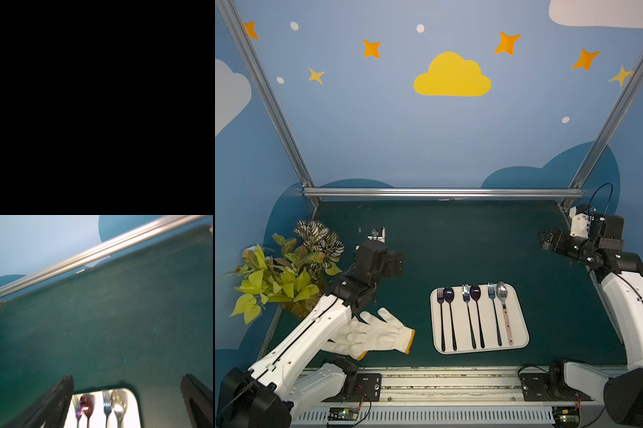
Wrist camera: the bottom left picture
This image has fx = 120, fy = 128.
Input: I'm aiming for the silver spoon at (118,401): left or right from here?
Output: Relative to the gripper, the silver spoon at (118,401) is on the left.
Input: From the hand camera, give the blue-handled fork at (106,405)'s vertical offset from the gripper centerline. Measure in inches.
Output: The gripper's vertical error to the blue-handled fork at (106,405), expressed in its own frame, is 10.1 inches down.
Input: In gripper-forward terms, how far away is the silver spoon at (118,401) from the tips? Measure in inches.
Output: The approach depth from the fingertips to the silver spoon at (118,401) is about 5.1 inches.
